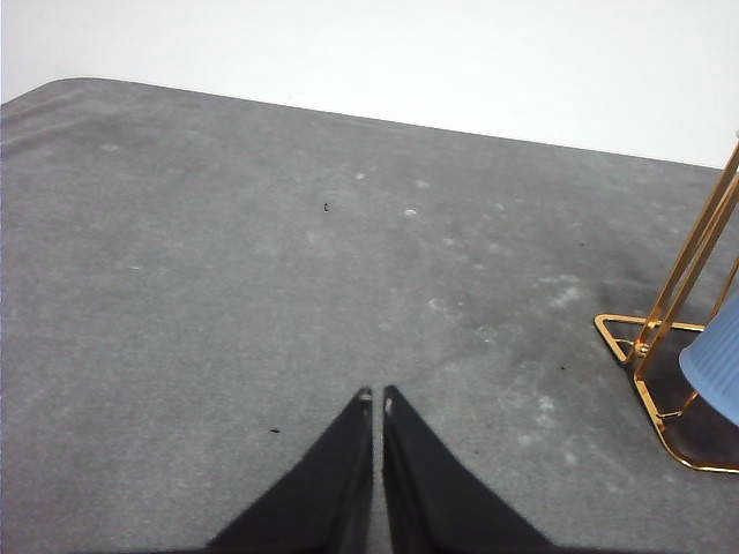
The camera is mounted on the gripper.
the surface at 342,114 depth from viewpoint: 0.707 m
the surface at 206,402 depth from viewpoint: 0.266 m
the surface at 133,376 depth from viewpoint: 0.274 m
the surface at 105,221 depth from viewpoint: 0.396 m
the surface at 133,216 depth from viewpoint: 0.408 m
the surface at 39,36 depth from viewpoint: 0.655 m
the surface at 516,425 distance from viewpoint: 0.283 m
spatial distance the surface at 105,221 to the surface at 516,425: 0.325 m
